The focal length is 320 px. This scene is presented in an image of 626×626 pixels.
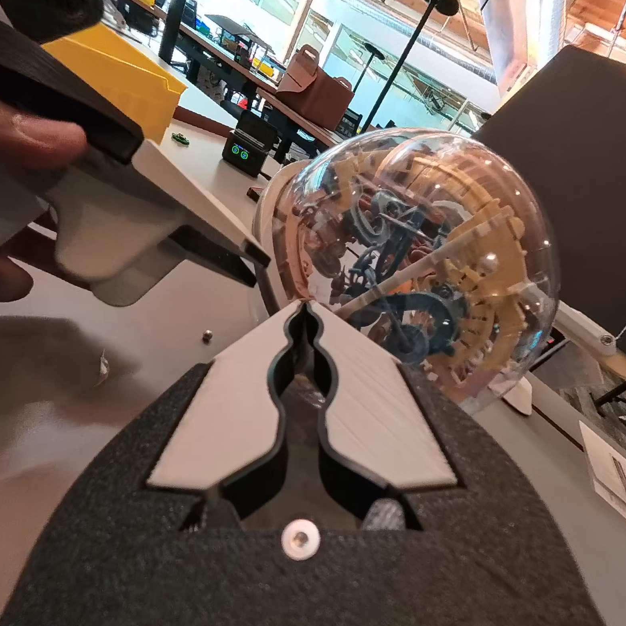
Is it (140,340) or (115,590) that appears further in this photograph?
(140,340)

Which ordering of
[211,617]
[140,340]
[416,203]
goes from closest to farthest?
1. [211,617]
2. [416,203]
3. [140,340]

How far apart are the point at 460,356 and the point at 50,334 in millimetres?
223

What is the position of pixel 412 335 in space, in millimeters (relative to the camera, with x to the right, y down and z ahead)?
(46, 12, 149)

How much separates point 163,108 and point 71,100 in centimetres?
35.0

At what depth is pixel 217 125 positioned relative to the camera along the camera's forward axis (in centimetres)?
77.5

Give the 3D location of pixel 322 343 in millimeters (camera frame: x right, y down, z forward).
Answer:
(3, 11, 105)

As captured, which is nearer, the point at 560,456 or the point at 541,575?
the point at 541,575

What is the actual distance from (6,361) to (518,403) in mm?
561

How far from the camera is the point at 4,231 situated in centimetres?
13.5

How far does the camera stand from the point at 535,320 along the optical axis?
155 mm

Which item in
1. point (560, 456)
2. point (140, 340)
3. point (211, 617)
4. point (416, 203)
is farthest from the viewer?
point (560, 456)

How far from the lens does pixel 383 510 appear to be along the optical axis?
0.188 feet

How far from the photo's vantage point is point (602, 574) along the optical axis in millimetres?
271

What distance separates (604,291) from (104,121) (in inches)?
19.70

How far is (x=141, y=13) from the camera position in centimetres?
349.1

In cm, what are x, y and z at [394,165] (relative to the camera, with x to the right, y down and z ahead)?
(4.0, -7.1, 16.5)

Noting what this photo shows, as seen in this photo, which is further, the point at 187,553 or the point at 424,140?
the point at 424,140

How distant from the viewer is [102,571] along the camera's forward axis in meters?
0.048

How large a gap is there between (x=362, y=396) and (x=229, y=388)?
1.40 inches

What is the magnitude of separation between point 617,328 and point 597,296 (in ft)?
0.138

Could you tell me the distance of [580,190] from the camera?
431 mm

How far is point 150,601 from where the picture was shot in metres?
0.042
